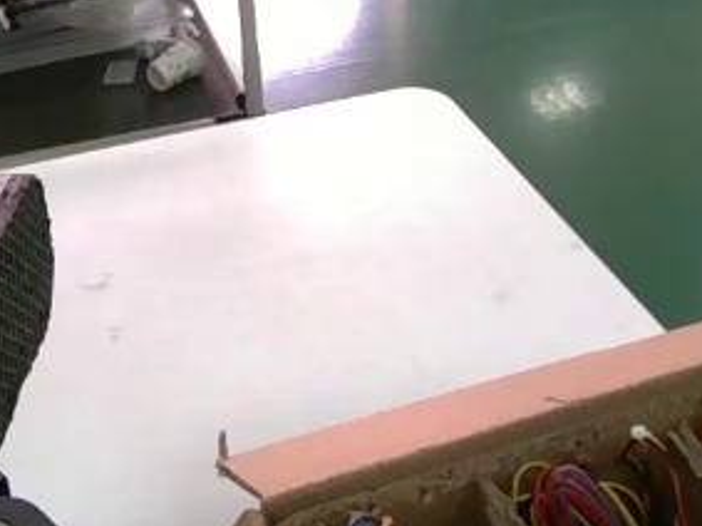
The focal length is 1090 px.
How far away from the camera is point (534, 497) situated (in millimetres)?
456

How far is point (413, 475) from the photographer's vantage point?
46.0 cm

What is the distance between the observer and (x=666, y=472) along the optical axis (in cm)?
49.0

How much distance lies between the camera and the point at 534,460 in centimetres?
47.9

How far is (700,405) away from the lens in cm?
50.2

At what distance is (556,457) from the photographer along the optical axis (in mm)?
483
